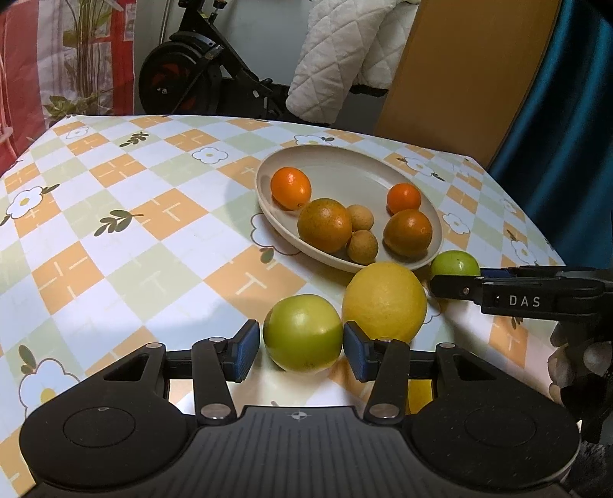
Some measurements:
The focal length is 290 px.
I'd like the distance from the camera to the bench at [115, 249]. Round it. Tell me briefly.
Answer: Estimated at 20 cm.
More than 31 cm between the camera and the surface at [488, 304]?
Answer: no
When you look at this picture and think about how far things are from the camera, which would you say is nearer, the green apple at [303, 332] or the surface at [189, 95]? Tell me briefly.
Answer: The green apple at [303, 332], I think.
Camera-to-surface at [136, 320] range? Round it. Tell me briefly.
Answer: Depth: 17 cm.
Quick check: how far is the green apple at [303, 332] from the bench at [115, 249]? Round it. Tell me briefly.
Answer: My estimate is 17 cm.
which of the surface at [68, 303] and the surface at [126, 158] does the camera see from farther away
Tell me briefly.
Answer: The surface at [126, 158] is deeper.
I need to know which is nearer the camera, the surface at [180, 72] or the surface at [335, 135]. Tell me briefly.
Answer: That's the surface at [335, 135].
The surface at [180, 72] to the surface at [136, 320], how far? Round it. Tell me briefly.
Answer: It's about 119 cm.
